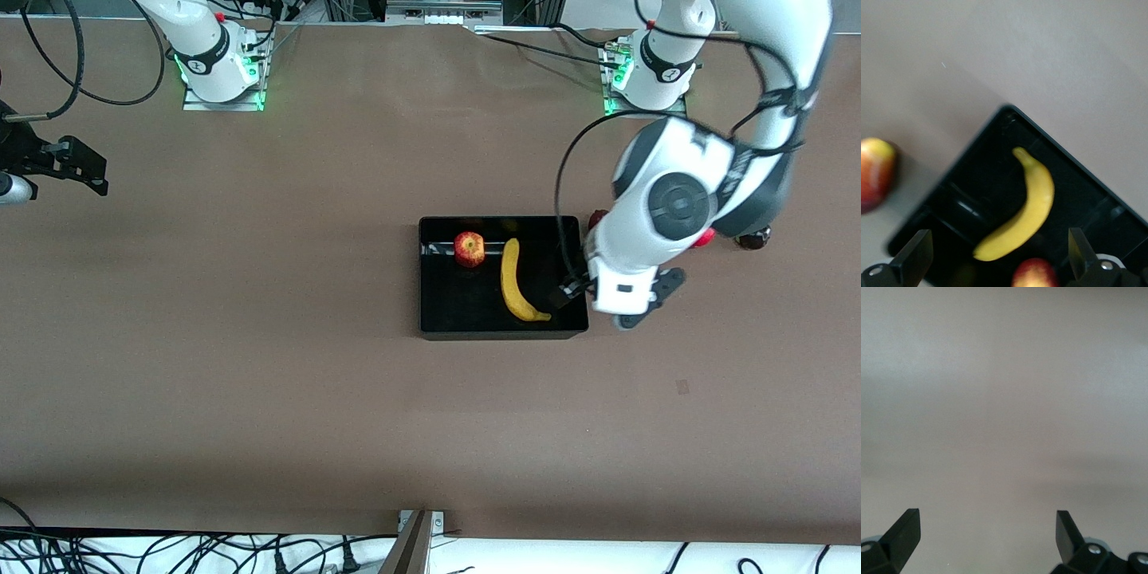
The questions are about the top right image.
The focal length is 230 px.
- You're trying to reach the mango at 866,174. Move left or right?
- Left.
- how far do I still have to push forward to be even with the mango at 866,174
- Roughly 156 millimeters.
